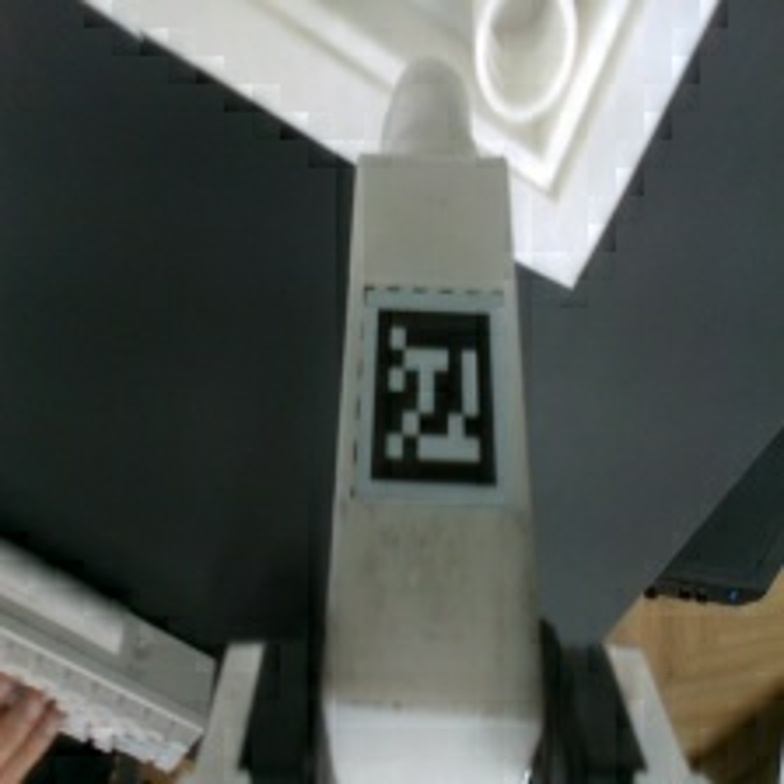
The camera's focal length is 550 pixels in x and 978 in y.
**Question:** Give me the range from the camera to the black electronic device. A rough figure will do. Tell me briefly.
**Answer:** About 762 mm.

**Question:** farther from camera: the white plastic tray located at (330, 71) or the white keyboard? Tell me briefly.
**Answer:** The white keyboard lies farther out.

